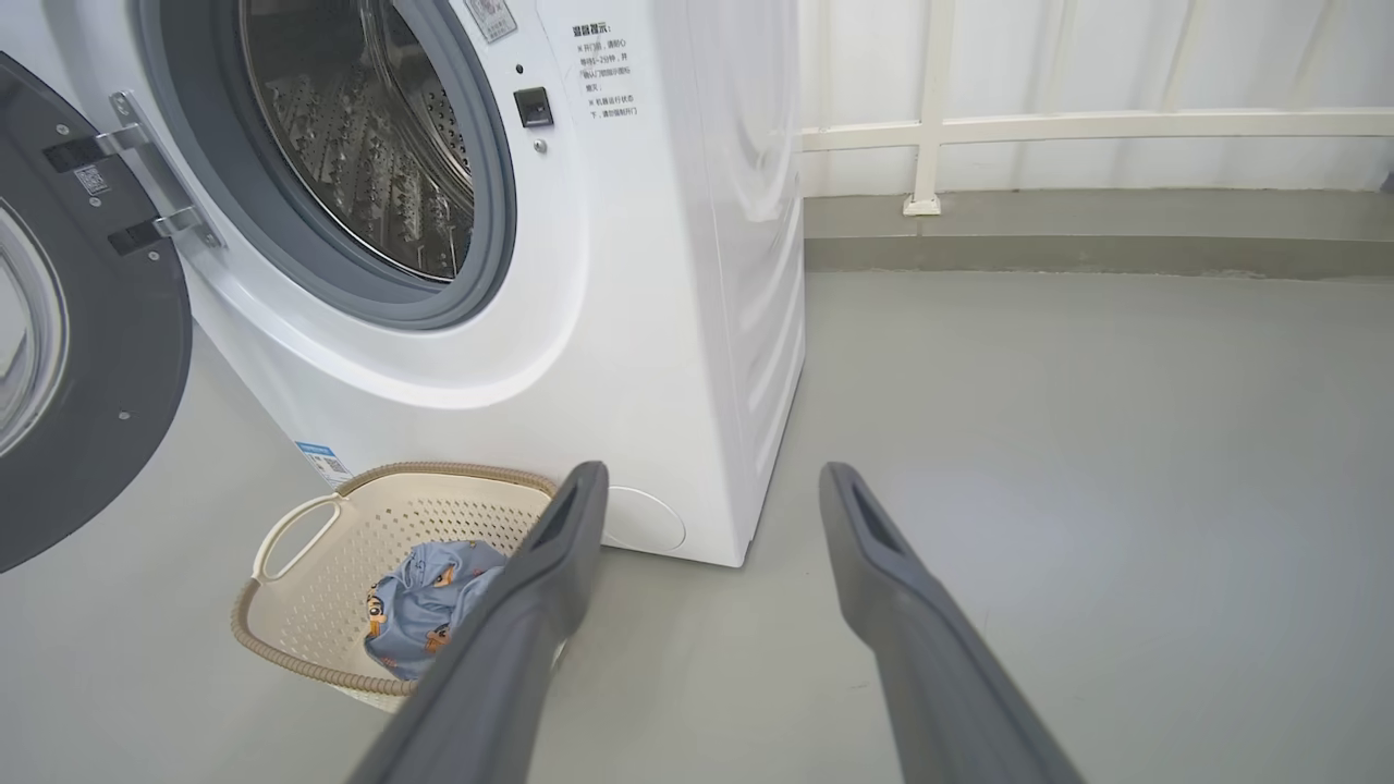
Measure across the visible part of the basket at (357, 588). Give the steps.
Actual span ~ 23.1 cm
Opposite edges: (296, 673), (448, 464)
Span in the image = sqrt((448 - 296)**2 + (673 - 464)**2) = 258 px
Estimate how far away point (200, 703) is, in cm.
53.7
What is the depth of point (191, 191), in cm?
45.4
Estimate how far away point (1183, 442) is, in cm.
62.5
